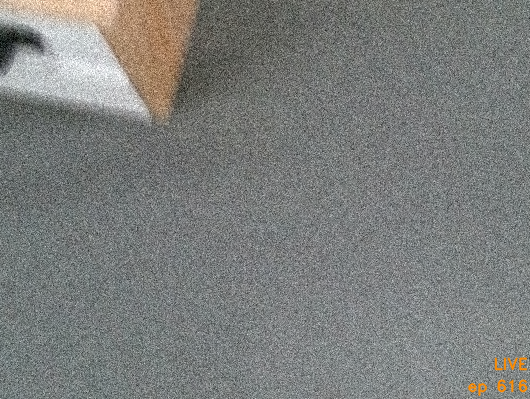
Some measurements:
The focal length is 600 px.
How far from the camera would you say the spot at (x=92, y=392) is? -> Around 21.2 inches.
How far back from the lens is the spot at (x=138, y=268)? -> Around 21.9 inches.
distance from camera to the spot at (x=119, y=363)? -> Around 21.3 inches.
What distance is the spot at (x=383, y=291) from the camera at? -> Around 21.5 inches.
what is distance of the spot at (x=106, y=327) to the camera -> Around 21.6 inches.
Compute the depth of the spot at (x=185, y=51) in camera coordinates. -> Around 23.0 inches.
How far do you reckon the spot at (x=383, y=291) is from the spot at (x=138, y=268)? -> Around 8.8 inches.
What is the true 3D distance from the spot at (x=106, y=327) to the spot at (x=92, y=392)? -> Around 2.1 inches.
